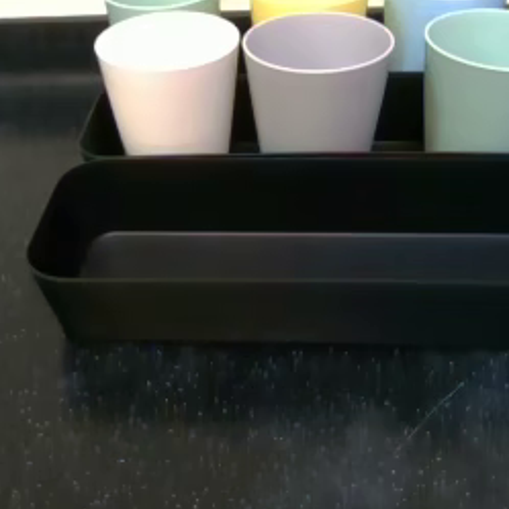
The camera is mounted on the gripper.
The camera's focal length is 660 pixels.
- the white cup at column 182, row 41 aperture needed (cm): 6.6
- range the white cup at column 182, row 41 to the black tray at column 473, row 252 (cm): 19.1
